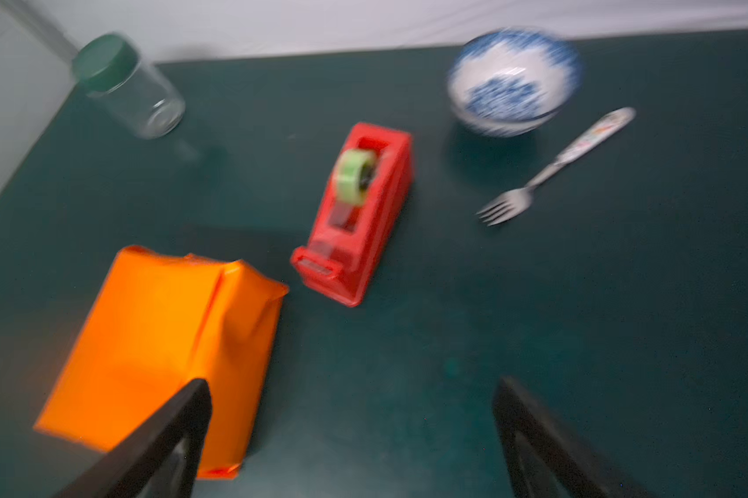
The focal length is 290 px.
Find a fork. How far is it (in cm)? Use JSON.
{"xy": [556, 167], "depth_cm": 29.2}
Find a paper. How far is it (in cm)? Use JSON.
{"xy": [154, 345], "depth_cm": 22.5}
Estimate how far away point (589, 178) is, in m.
0.282
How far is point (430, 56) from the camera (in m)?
0.397
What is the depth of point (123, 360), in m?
0.225
